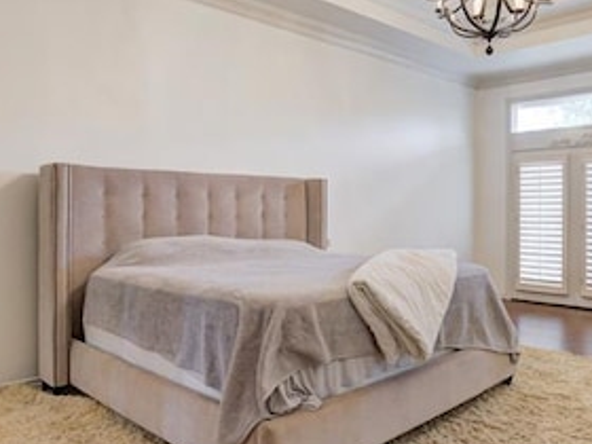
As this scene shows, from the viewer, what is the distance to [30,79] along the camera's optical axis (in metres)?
3.52

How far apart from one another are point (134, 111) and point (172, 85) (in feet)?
1.14

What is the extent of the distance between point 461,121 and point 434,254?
400 cm

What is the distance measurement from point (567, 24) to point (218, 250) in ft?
12.4

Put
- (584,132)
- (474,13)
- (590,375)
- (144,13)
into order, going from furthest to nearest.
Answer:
1. (584,132)
2. (144,13)
3. (590,375)
4. (474,13)

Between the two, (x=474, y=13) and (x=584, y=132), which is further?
(x=584, y=132)

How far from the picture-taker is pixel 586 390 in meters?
3.07

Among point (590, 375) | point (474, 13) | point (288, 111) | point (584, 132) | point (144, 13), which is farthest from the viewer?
point (584, 132)

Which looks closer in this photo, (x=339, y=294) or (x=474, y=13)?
(x=339, y=294)

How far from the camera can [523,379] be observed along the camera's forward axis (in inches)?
130

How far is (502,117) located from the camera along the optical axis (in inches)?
250

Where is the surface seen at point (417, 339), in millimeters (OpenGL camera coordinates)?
(543, -508, -2352)

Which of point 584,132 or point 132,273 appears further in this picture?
point 584,132

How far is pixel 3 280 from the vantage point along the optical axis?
11.4 feet

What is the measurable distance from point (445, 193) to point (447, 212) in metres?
0.22

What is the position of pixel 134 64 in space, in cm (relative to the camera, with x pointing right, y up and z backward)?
(-105, 107, -390)

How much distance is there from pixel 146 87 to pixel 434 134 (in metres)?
3.32

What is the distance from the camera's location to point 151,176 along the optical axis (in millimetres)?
3743

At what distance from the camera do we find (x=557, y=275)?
5.87 meters

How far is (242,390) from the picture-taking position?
2062mm

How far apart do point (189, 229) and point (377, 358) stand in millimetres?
1946

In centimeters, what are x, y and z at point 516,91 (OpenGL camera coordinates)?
(264, 154, -619)

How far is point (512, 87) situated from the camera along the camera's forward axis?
6.22m
